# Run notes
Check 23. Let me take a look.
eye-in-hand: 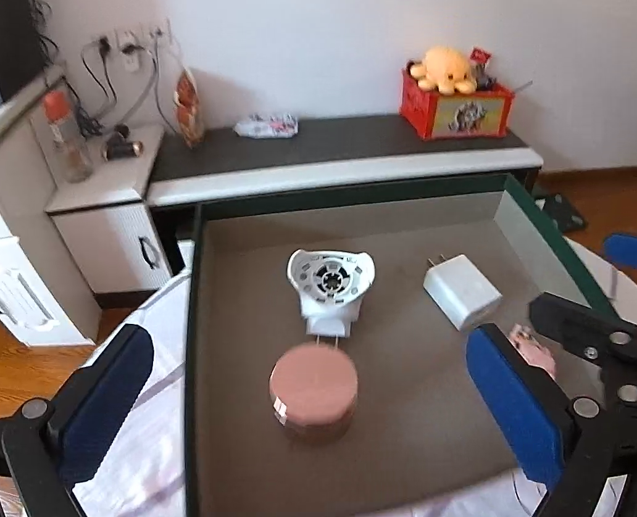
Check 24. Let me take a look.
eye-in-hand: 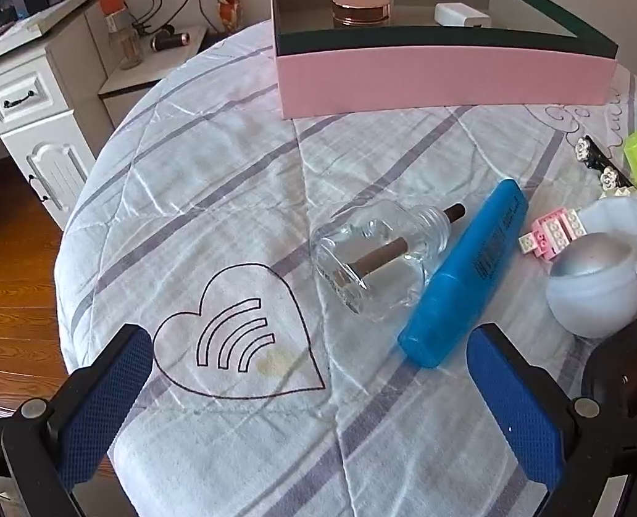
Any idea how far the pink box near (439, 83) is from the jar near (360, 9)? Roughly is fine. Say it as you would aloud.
three inches
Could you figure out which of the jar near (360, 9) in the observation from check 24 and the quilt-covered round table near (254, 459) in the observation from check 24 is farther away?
the jar
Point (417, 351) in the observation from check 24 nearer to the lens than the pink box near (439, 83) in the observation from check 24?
yes
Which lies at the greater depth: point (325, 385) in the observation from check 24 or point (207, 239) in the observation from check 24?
point (207, 239) in the observation from check 24
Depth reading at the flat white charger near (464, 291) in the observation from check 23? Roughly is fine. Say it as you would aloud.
ten inches
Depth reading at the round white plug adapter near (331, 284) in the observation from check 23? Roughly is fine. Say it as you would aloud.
ten inches
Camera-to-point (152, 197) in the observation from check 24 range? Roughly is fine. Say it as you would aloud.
eight inches
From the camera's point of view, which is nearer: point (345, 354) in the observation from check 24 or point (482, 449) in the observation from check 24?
point (482, 449) in the observation from check 24
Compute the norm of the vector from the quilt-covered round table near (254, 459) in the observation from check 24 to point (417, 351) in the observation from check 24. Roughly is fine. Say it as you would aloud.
three inches
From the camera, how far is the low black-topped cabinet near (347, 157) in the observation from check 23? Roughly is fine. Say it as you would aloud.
forty inches
